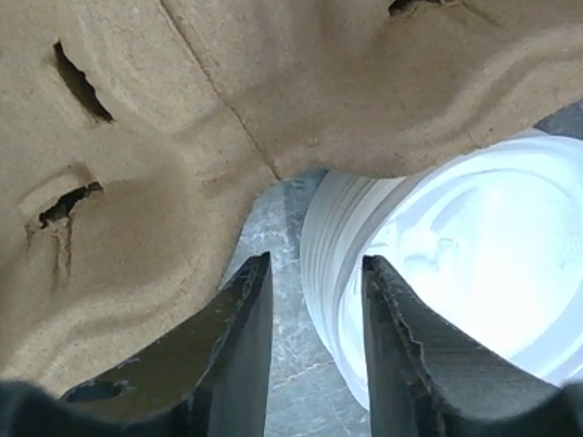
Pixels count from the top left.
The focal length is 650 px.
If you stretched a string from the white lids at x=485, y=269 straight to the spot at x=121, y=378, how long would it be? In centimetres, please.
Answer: Approximately 12.8 cm.
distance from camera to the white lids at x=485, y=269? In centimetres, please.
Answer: 18.3 cm from the camera.
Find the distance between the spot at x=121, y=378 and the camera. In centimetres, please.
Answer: Looks like 8.0 cm.
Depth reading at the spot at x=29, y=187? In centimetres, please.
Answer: Maybe 16.6 cm.
